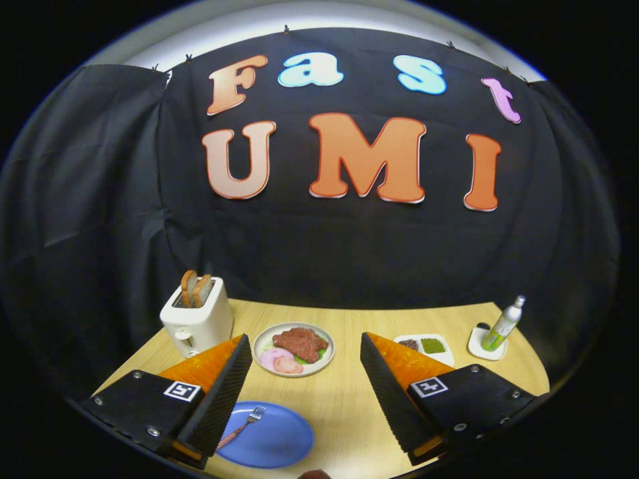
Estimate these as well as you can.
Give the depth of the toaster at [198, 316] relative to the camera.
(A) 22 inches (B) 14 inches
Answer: (B) 14 inches
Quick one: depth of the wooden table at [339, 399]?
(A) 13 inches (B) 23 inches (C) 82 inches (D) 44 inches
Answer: (A) 13 inches
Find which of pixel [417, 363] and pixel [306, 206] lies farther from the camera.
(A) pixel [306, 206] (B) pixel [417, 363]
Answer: (A) pixel [306, 206]
